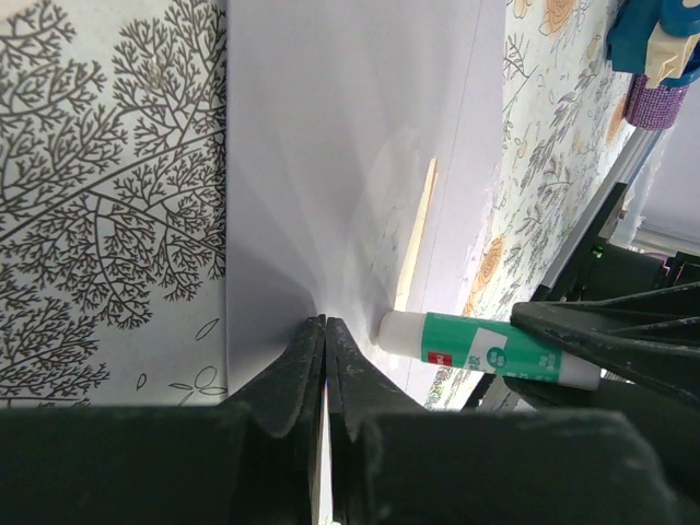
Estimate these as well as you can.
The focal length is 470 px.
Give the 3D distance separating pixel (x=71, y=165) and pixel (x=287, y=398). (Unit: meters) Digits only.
0.055

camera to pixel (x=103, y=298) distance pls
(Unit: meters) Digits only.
0.092

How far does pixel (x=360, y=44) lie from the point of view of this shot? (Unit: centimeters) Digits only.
12.4

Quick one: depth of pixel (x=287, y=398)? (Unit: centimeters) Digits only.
8.2

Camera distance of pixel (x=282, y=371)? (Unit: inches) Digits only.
3.8

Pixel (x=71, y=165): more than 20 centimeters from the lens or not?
no

